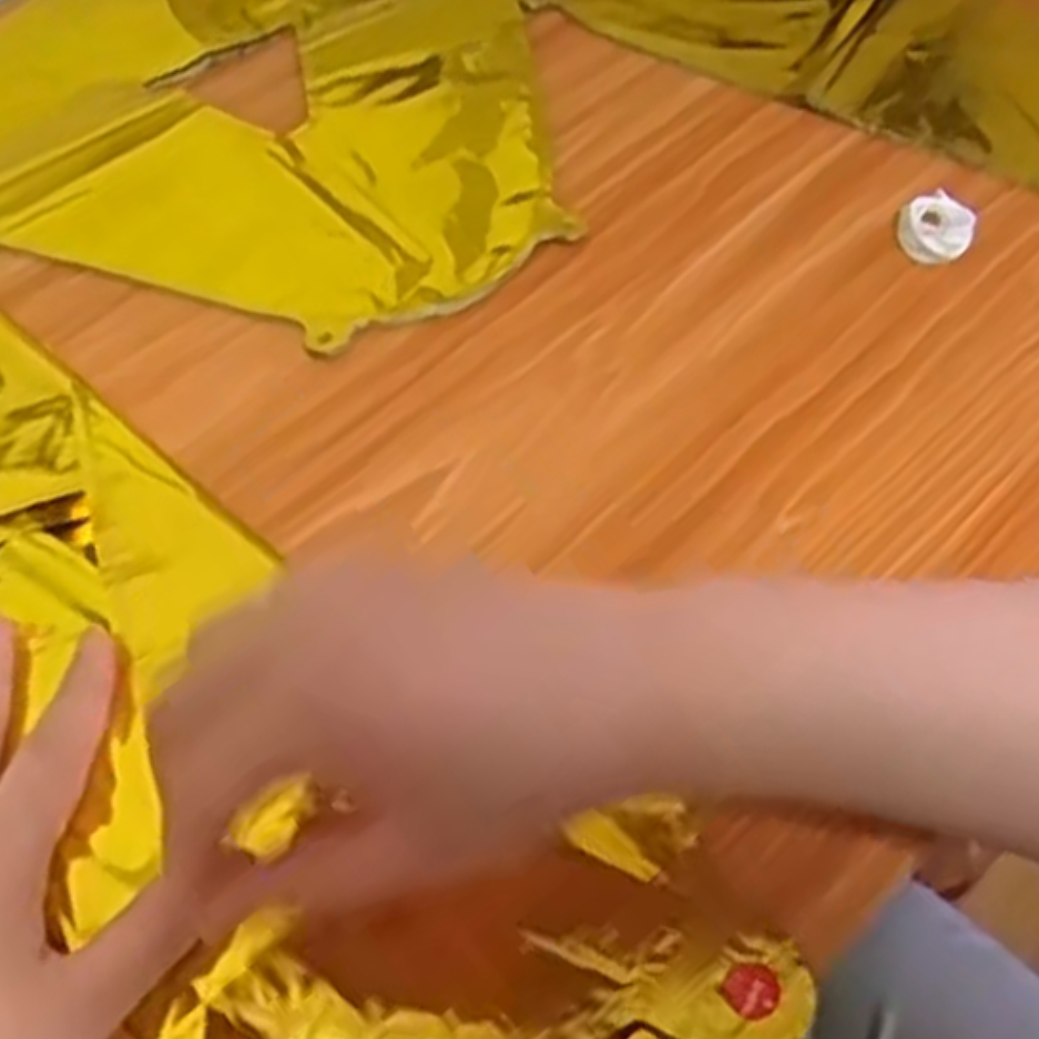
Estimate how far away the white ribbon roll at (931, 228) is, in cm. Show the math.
Opposite edges: (895, 228), (977, 228)
Physical size ≈ 3.2 cm
Size in the image = 977 - 895 = 82 px
Focal length ≈ 1400 px
Distance = focal length * physical size / size in the image = 1400 * 3.2 / 82 = 54.6 cm
